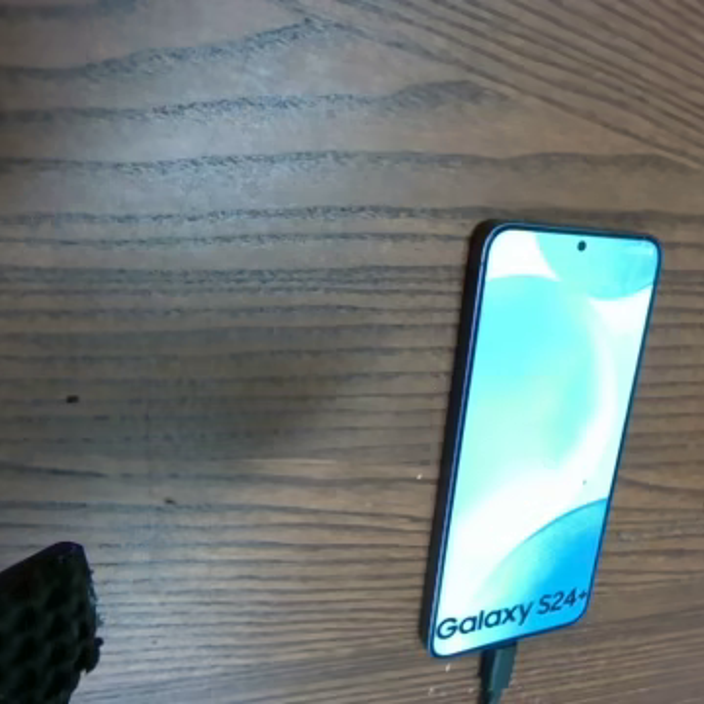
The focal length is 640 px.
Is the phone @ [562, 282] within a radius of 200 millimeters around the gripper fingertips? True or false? true
